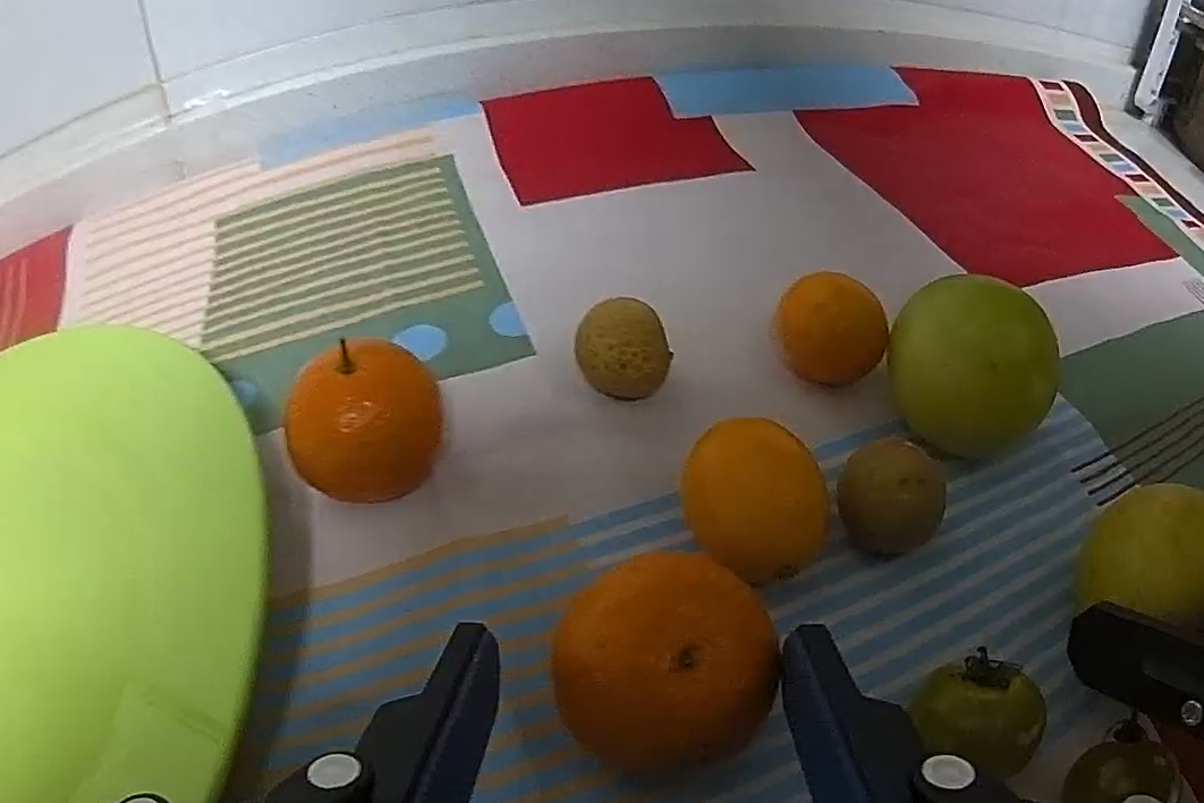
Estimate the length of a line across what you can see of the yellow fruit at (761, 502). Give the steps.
True size ~ 3.5 cm
Opposite edges: (692, 449), (821, 547)
Size in pixels = sqrt((821 - 692)**2 + (547 - 449)**2) = 162 px
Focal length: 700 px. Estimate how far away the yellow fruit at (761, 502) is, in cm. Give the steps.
Depth = focal length * true size / size in pixels = 700 * 3.5 / 162 = 15.1 cm
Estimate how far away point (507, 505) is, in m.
0.169
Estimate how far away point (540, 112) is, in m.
0.289
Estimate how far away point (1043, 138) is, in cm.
34.8
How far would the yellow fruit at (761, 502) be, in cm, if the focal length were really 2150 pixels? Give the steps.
Depth = focal length * true size / size in pixels = 2150 * 3.5 / 162 = 46.5 cm
